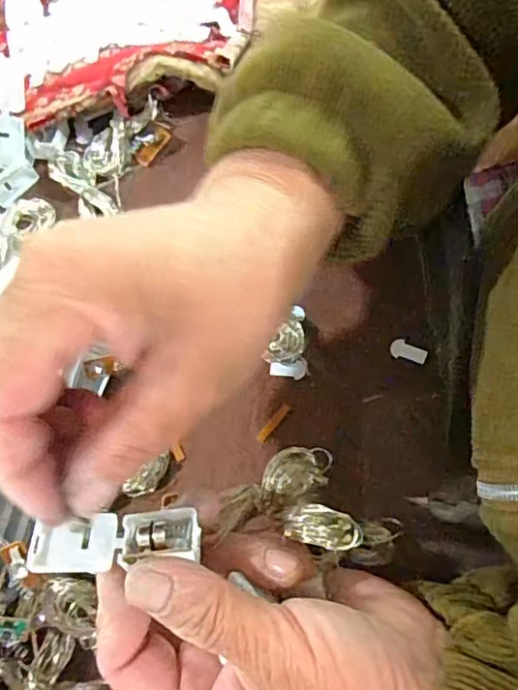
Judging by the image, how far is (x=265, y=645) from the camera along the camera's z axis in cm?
16.9

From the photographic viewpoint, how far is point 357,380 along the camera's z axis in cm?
28.5

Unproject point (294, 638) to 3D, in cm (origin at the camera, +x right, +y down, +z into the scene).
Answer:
(1.1, 9.0, 17.2)

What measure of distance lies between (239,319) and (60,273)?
0.050 m

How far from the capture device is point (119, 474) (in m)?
0.164

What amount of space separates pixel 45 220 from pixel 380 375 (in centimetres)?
19.8

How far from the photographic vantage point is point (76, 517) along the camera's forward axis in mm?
168

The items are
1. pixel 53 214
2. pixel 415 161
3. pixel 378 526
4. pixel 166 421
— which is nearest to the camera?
pixel 166 421

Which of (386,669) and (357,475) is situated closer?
(386,669)

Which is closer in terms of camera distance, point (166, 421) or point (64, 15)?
point (166, 421)

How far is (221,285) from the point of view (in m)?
0.161

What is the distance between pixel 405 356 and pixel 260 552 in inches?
5.08

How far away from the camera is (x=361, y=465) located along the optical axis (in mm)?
273

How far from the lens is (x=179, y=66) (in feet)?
1.022

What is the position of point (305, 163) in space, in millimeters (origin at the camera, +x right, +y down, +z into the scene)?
(15, -58, 189)

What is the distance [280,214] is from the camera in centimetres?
17.9

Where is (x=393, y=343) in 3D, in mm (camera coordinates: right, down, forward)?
(66, 0, 286)

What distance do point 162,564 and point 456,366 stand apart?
172 mm

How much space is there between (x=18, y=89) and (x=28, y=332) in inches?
9.22

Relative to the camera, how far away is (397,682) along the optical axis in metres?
0.172

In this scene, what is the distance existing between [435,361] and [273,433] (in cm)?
8.6

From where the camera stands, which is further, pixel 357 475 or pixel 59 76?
pixel 59 76

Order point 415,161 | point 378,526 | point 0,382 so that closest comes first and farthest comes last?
point 0,382 < point 415,161 < point 378,526
